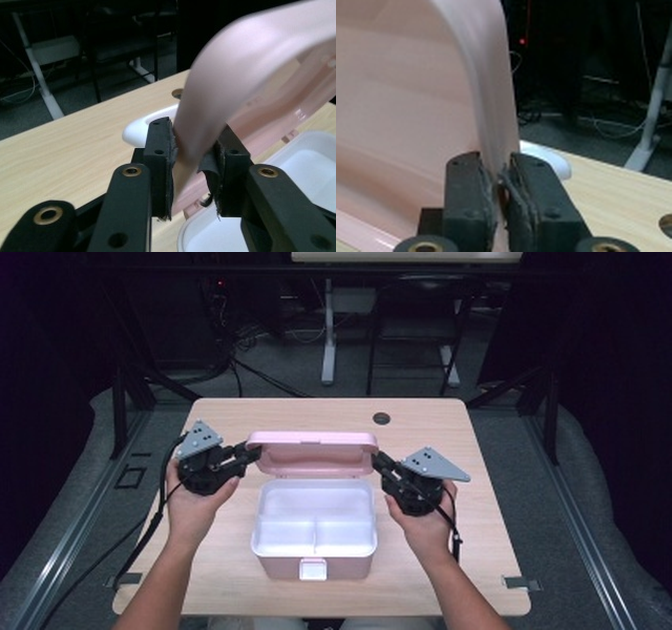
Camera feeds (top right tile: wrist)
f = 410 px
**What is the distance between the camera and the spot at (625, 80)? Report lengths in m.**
2.143 m

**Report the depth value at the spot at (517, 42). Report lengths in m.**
2.034 m

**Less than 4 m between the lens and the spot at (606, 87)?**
Yes

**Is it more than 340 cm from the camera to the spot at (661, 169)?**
No

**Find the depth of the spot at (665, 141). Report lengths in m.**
1.948 m

